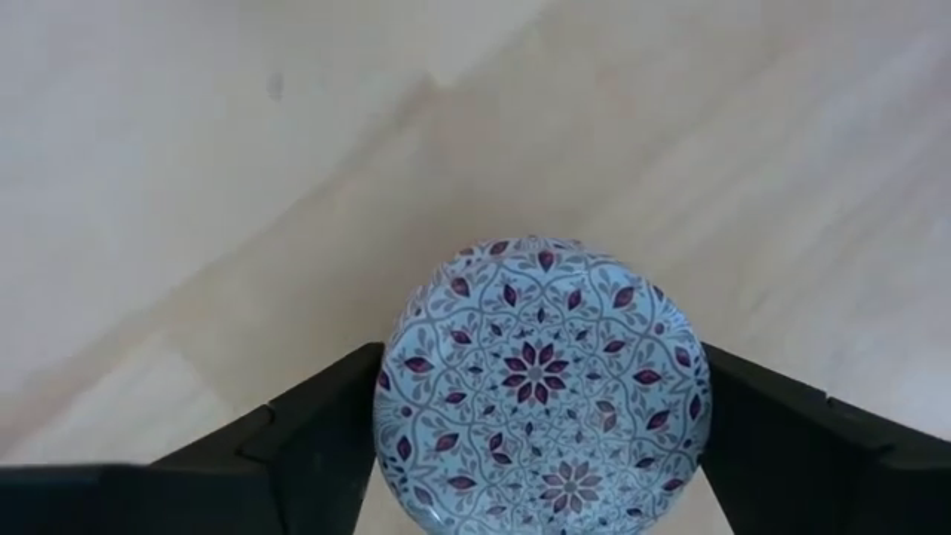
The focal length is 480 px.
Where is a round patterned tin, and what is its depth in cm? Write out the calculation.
Location: (543, 400)
Edges: (378, 386), (708, 386)
Size in the image = 708 - 378 = 330 px
True size ~ 5.7 cm
Distance = focal length * true size / size in the image = 480 * 5.7 / 330 = 8.3 cm
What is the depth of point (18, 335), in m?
0.115
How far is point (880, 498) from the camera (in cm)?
5.6
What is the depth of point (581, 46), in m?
0.122
